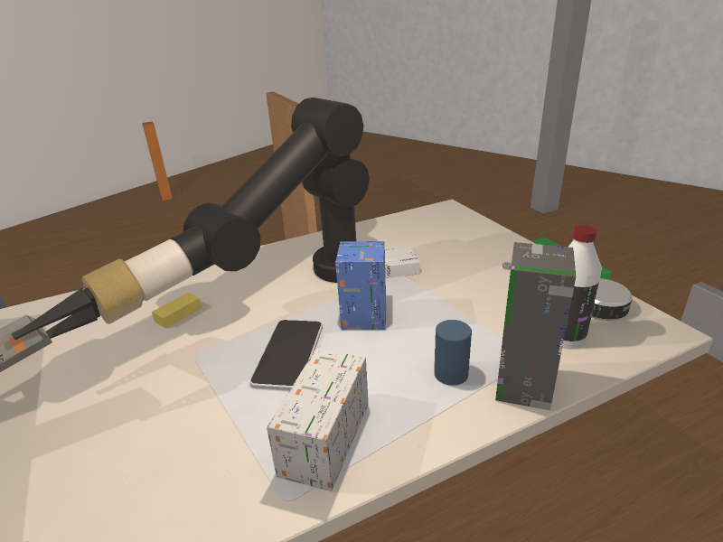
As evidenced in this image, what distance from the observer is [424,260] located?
3.377ft

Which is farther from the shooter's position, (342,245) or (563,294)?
(342,245)

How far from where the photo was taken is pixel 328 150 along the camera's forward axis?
83.5cm

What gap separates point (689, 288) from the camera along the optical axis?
234.0cm

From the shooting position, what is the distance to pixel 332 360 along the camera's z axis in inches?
25.04

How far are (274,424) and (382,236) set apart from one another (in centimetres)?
65.7

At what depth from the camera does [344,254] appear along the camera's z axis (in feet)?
2.58

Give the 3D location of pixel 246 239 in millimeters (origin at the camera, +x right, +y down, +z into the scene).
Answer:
(-179, -48, 775)

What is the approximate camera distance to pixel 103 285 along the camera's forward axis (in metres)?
0.66

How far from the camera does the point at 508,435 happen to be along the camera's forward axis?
627 mm

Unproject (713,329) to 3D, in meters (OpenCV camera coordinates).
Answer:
(1.328, 0.220, 1.886)

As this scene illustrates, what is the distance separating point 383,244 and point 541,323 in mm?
299

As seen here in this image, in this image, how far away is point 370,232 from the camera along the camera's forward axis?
1158mm

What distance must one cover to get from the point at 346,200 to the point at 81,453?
55.0cm

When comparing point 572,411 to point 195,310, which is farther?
point 195,310

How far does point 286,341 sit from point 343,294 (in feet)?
0.39

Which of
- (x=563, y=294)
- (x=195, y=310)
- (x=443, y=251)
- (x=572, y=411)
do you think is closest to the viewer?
(x=563, y=294)
